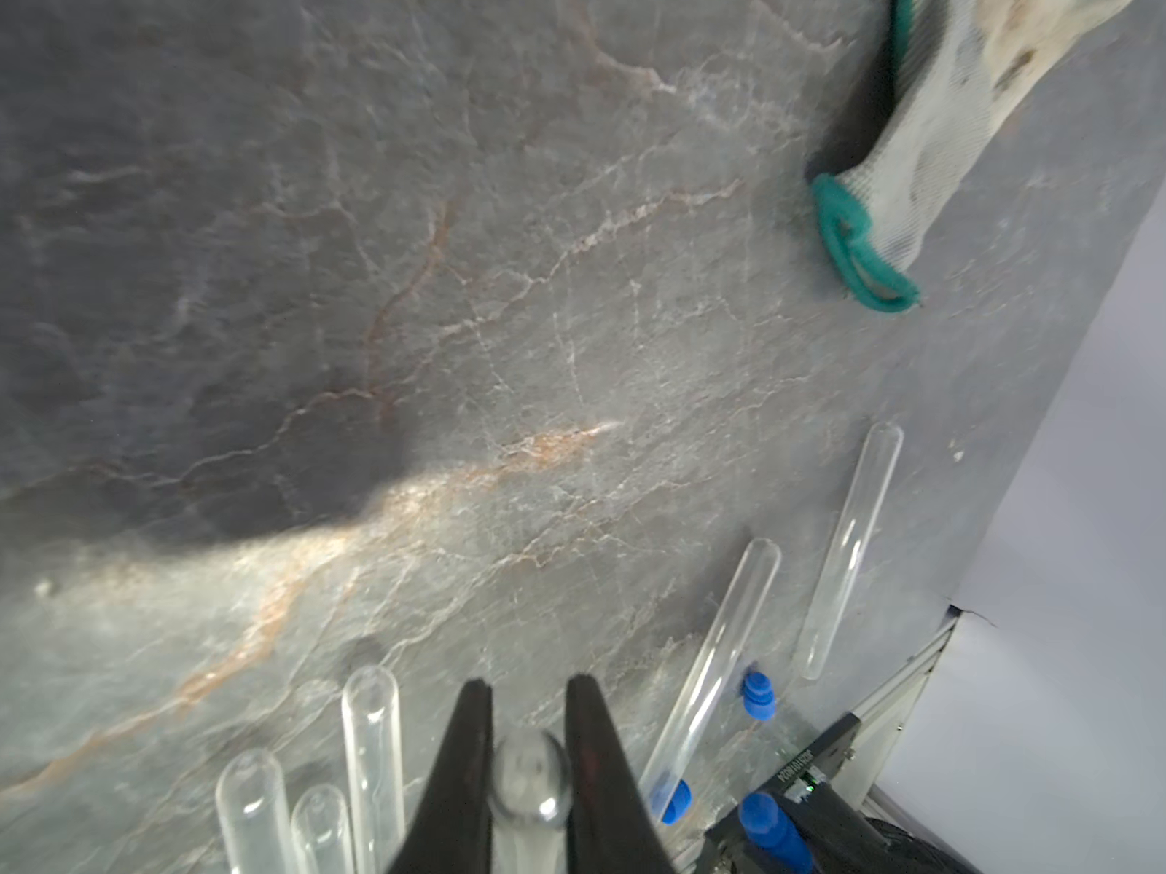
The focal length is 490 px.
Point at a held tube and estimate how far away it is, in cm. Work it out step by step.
Location: (530, 781)
Endpoints: (490, 800), (570, 800)
Apparent span = 570 - 490 = 80 px
Actual span ≈ 1.1 cm
Depth = focal length · actual span / apparent span = 490 · 1.1 / 80 = 6.7 cm
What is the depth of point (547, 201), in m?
0.106
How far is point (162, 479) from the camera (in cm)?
8.7
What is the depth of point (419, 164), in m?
0.090
